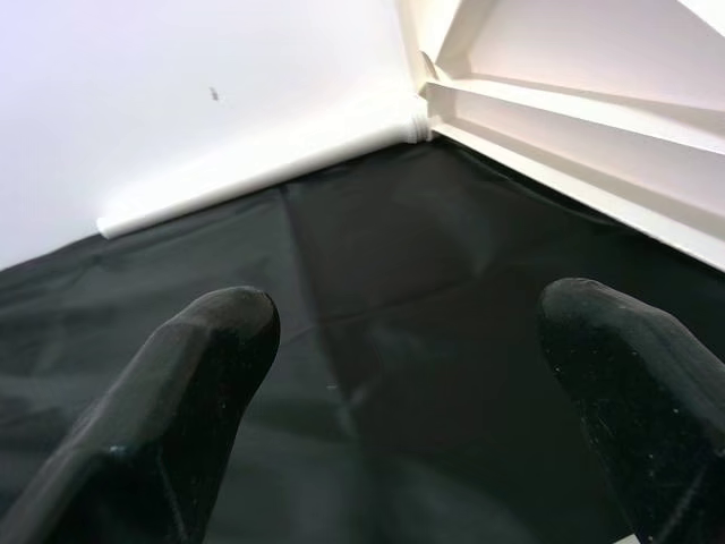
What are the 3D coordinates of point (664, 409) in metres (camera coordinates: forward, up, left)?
(0.063, -0.019, -0.041)

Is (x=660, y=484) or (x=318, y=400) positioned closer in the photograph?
(x=660, y=484)

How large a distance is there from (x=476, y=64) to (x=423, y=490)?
1.293ft

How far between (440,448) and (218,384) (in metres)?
0.15

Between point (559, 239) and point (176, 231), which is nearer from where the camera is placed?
point (559, 239)

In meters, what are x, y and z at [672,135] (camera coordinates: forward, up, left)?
(0.242, 0.070, -0.161)

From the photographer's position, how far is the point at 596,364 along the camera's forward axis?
77 mm

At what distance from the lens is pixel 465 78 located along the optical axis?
18.90 inches

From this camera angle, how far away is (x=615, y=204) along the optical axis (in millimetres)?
309

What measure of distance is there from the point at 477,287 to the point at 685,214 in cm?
12.3

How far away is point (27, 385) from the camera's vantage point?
12.92 inches

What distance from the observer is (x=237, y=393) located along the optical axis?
0.08m

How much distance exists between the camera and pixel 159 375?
0.204 ft

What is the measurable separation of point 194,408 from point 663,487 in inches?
2.62

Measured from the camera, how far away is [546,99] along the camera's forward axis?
0.35 metres

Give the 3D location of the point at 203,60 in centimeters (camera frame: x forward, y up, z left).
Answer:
(54.7, 24.8, 19.6)

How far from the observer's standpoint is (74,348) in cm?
36.1

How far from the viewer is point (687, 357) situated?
0.206 feet

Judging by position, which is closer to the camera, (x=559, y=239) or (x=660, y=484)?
(x=660, y=484)

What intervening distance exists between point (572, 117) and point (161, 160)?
489 millimetres

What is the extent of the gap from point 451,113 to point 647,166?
29.0 centimetres

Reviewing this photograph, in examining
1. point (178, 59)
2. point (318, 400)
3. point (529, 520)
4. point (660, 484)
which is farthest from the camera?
point (178, 59)

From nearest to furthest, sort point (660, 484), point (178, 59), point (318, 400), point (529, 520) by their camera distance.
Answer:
point (660, 484), point (529, 520), point (318, 400), point (178, 59)
